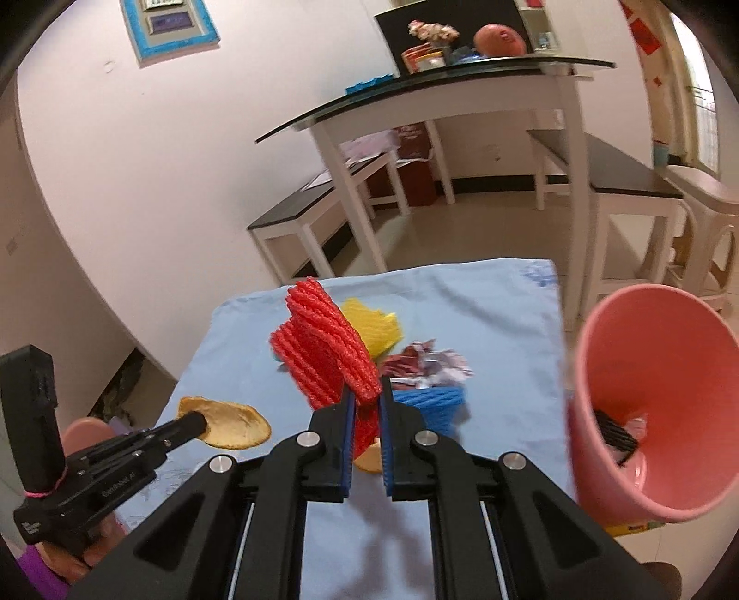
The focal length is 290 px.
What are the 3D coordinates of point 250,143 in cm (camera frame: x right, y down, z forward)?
(-51.9, -74.9, 101.6)

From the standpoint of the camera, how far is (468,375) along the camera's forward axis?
194 millimetres

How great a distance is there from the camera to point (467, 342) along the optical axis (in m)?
0.263

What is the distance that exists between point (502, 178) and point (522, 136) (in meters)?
0.319

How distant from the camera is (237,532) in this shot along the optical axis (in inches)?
2.06

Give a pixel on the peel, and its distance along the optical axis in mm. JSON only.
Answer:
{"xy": [231, 423], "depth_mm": 182}

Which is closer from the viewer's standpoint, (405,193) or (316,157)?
(316,157)

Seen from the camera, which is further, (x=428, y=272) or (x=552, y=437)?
(x=428, y=272)

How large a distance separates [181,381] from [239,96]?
4.012 feet

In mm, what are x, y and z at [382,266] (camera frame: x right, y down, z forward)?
(46, -148, 890)

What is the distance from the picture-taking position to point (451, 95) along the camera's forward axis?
1.409 feet

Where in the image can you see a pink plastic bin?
(656, 402)

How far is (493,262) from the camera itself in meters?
0.308

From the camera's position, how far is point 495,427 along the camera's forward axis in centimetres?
19.2

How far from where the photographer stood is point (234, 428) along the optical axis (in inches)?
7.10

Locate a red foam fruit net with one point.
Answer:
(324, 351)

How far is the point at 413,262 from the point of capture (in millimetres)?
1298

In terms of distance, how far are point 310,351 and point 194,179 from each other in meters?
1.064

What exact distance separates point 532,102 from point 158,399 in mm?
1938

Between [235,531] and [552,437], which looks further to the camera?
[552,437]
